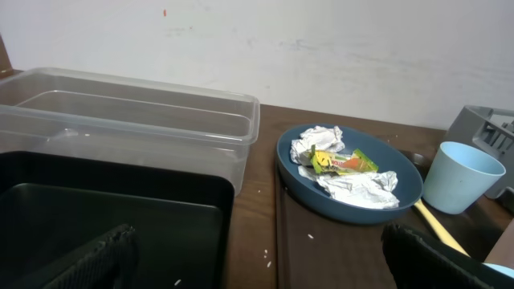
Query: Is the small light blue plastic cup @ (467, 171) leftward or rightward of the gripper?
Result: right
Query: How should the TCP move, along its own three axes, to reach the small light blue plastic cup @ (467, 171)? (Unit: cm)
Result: 26.4 cm right; 10.2 cm down; 20.8 cm forward
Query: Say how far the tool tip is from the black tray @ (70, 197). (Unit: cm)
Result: ~30.6 cm
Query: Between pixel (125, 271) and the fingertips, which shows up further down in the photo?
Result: pixel (125, 271)
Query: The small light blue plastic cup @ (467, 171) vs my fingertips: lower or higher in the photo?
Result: higher
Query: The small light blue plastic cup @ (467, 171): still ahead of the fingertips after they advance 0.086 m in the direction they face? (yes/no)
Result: yes
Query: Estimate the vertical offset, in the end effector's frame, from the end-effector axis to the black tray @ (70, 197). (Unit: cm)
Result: 11.7 cm down
